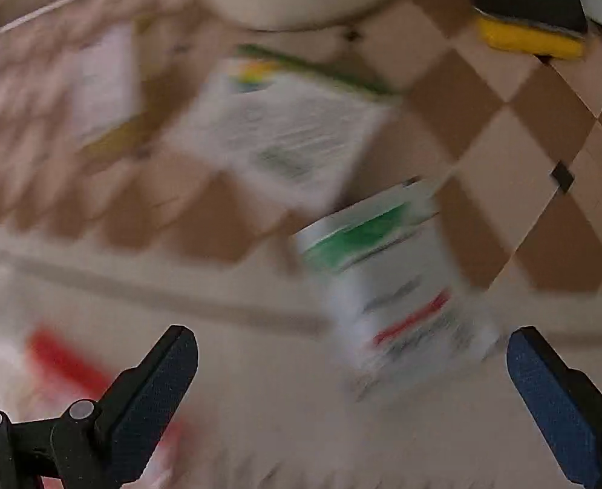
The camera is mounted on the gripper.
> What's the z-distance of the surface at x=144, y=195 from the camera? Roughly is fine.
It's about 8 inches away.
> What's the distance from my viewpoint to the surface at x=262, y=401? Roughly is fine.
Roughly 7 inches from the viewpoint.
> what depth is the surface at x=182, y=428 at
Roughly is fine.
7 inches from the camera.
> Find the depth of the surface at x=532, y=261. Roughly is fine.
The depth is 6 inches.
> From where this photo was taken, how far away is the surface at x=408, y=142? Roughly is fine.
Roughly 7 inches.
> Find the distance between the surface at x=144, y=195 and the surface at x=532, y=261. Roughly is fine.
Somewhere around 9 inches.
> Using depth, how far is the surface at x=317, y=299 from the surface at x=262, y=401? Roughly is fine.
Somewhere around 2 inches.
